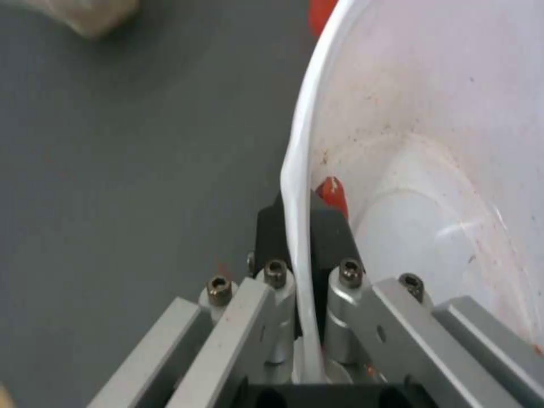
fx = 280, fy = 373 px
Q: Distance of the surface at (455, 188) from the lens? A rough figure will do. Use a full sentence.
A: The surface at (455, 188) sits 20 centimetres from the camera.
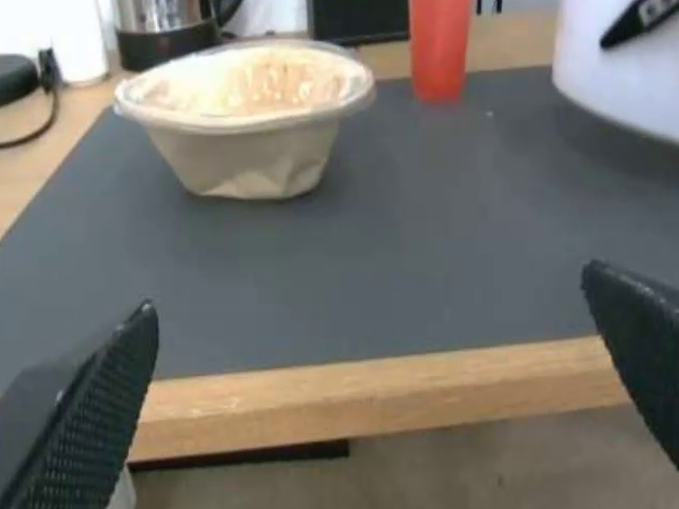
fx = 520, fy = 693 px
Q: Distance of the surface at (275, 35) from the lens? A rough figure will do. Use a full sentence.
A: The surface at (275, 35) sits 85 centimetres from the camera.
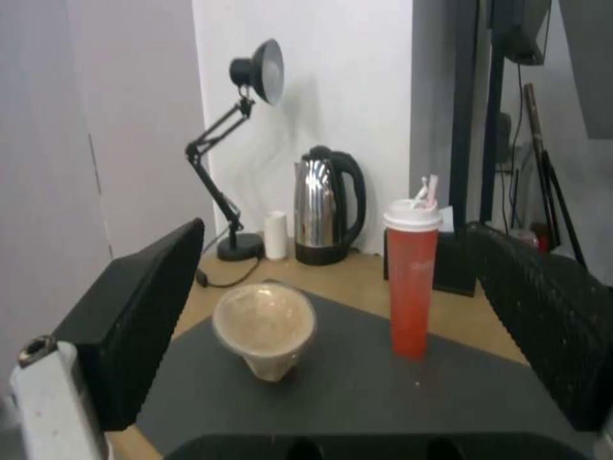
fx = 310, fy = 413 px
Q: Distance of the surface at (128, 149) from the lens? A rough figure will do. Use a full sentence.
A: The surface at (128, 149) sits 110 centimetres from the camera.
